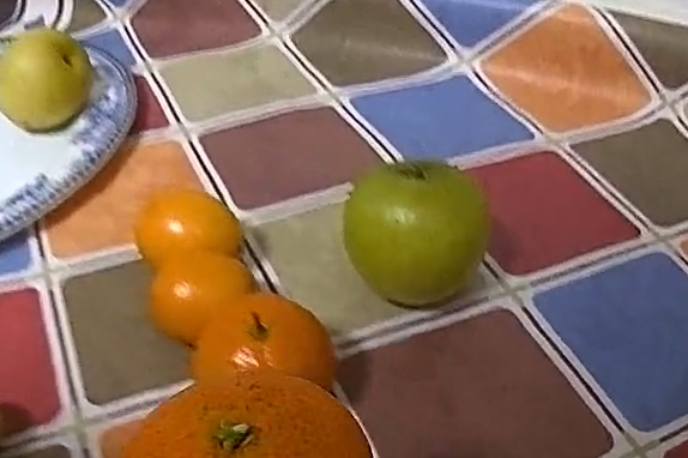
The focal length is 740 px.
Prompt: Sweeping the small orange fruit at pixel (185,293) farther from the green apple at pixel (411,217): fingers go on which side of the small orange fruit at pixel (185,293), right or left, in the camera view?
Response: right

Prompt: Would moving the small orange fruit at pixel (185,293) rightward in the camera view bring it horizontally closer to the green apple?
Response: yes

